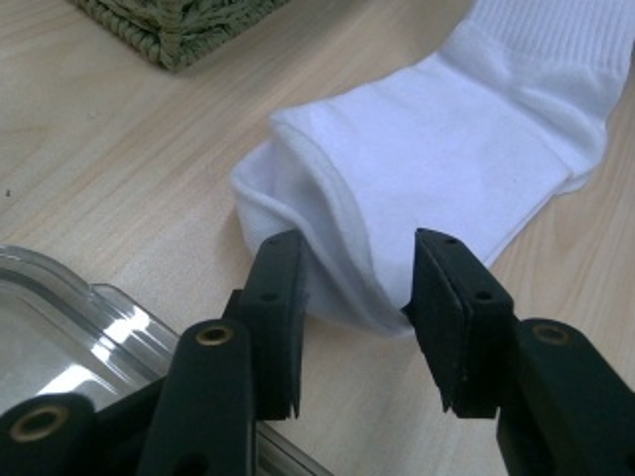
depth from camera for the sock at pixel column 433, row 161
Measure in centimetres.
The sock at pixel column 433, row 161 sits about 16.3 centimetres away.
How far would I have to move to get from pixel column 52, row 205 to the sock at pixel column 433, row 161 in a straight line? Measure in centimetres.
It comes to 12.7 centimetres.
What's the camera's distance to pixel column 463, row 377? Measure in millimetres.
Pixel column 463, row 377 sits about 73 millimetres away.
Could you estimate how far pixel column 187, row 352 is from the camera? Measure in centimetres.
The depth is 6.4 centimetres.
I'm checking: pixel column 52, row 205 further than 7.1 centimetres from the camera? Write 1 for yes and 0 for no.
1
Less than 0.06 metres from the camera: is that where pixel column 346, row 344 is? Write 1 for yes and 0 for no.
0
